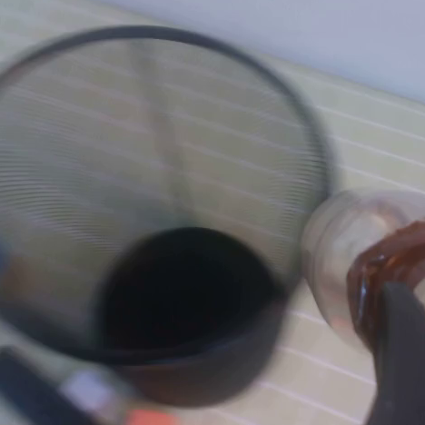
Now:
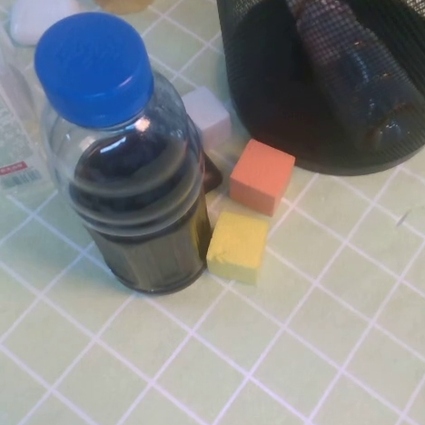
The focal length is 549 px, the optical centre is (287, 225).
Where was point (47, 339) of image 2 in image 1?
out of view
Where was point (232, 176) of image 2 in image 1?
out of view
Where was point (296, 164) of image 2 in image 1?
[153, 402]
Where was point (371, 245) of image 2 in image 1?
out of view
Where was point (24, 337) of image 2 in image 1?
out of view
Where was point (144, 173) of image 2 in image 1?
out of view
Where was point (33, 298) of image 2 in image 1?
out of view
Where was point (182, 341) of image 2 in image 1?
out of view
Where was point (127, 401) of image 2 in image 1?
out of view
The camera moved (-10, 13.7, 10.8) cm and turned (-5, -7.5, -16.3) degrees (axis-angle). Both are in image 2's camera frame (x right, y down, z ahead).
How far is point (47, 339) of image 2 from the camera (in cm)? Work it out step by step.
Match in image 1: out of view, so can't triangulate
Depth ≈ 37.6 cm
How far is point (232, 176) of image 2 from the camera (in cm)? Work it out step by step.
Match in image 1: out of view, so can't triangulate
Depth ≈ 39.6 cm
